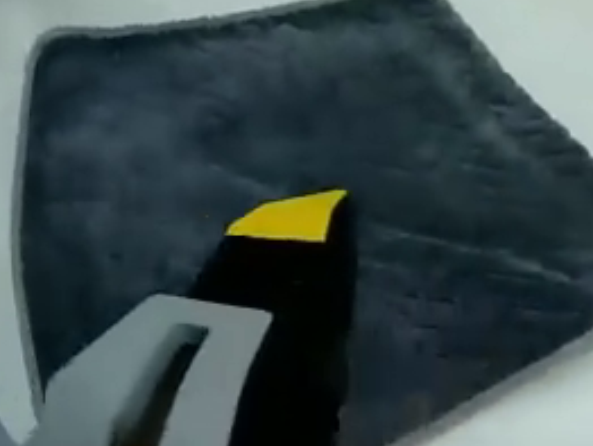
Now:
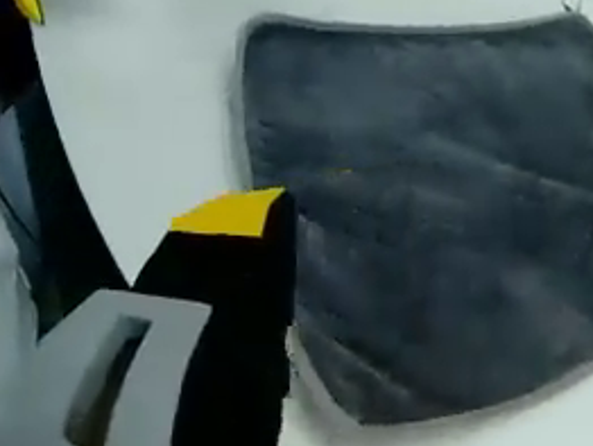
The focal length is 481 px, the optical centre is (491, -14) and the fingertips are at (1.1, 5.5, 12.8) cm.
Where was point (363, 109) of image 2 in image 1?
[143, 128]
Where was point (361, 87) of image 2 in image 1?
[145, 100]
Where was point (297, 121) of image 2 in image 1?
[75, 148]
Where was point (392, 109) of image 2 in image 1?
[173, 124]
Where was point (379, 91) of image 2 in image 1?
[163, 103]
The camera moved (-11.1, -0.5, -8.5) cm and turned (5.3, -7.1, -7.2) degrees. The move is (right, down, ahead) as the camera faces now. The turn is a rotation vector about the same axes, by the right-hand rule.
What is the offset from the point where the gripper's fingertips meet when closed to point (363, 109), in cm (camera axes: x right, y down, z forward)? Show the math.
Same point in image 1: (143, 128)
Lens distortion: too large to triangulate
Estimated depth ≈ 34.3 cm
Right of the camera ≈ -9.6 cm
Down from the camera ≈ 9.3 cm
From the fingertips = (right, down, depth) − fingertips = (-9.6, 9.3, 34.3) − (1.1, 5.5, 12.8) = (-10.7, 3.8, 21.5) cm
Would the fingertips close on that exact spot? no
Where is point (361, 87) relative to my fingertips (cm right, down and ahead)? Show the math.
Same point in image 1: (145, 100)
Lens distortion: too large to triangulate
Estimated depth ≈ 36.6 cm
Right of the camera ≈ -10.3 cm
Down from the camera ≈ 8.0 cm
From the fingertips = (right, down, depth) − fingertips = (-10.3, 8.0, 36.6) − (1.1, 5.5, 12.8) = (-11.4, 2.5, 23.8) cm
Would the fingertips close on that exact spot? no
